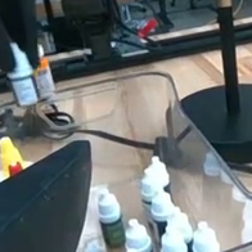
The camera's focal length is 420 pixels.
The spot at pixel (x=9, y=20) is at a depth of 31.3 cm.
As for the spot at pixel (x=192, y=111) and the spot at pixel (x=82, y=43), the farther away is the spot at pixel (x=82, y=43).
Seen from the camera, the spot at pixel (x=134, y=31) lies at a depth of 82.9 cm.
The estimated depth of the spot at pixel (x=197, y=50) from the camera is 76.6 cm.
